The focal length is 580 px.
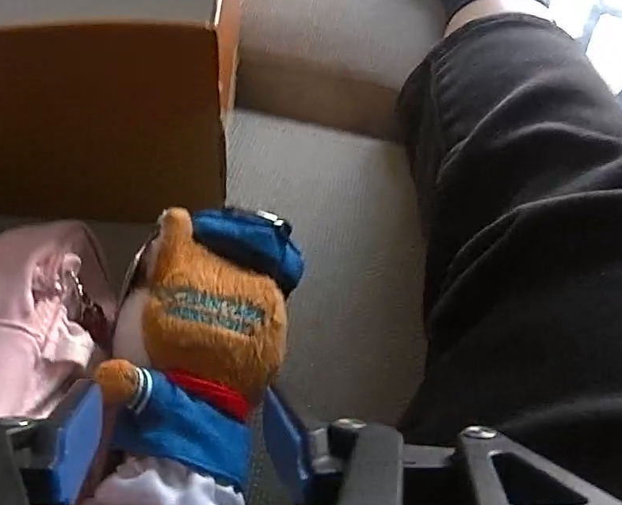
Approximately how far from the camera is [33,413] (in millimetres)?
146

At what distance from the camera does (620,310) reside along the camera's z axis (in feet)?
0.51

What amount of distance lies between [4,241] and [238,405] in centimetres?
9.0

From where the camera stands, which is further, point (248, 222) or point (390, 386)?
point (390, 386)

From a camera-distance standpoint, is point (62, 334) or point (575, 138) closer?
point (62, 334)

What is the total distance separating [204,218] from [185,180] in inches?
1.57

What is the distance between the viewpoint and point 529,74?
26.8 cm

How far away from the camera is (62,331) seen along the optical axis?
159 mm

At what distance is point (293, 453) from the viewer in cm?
9.6

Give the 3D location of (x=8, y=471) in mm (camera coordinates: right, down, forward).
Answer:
(-40, 30, 70)

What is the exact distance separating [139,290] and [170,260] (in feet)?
0.04

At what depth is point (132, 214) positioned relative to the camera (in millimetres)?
253

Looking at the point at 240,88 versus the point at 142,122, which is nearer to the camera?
the point at 142,122

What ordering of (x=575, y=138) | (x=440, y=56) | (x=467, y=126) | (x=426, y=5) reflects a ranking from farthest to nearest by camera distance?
(x=426, y=5)
(x=440, y=56)
(x=467, y=126)
(x=575, y=138)

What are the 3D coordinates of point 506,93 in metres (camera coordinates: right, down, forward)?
(0.094, -0.073, 0.265)

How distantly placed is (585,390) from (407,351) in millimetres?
117

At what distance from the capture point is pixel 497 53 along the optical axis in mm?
292

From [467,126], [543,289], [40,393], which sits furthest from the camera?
[467,126]

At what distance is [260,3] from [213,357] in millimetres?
284

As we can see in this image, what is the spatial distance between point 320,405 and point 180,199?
10.2cm

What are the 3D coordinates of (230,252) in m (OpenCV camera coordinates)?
(-0.026, 0.000, 0.194)

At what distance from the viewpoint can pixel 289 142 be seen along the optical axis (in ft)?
1.06

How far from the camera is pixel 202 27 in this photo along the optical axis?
17.4cm
